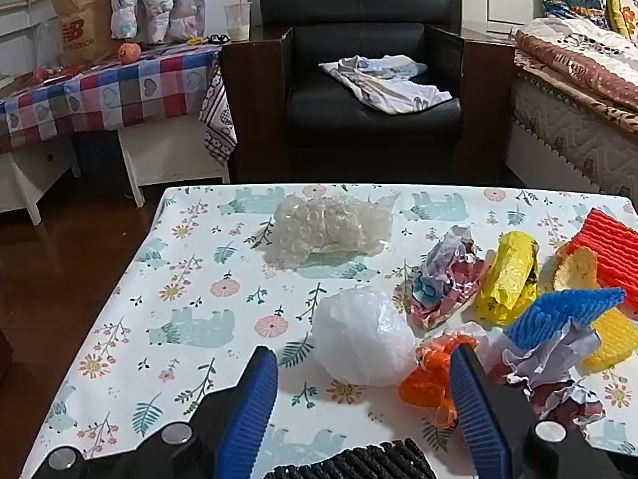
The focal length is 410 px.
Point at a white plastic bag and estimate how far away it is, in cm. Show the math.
Pixel: (363, 333)
Edges: (311, 336), (415, 336)
Span in pixels = 415 - 311 = 104 px
True span: about 5.9 cm
Distance from the camera = focal length * true span / span in pixels = 410 * 5.9 / 104 = 23.3 cm
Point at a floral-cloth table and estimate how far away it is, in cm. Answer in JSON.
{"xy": [183, 333], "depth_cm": 27.2}
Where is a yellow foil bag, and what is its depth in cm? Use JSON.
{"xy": [509, 275], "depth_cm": 28.9}
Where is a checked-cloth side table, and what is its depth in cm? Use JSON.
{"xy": [90, 99], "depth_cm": 104.6}
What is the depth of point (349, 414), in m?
0.225
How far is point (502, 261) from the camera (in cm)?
30.2
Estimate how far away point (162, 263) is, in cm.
32.9
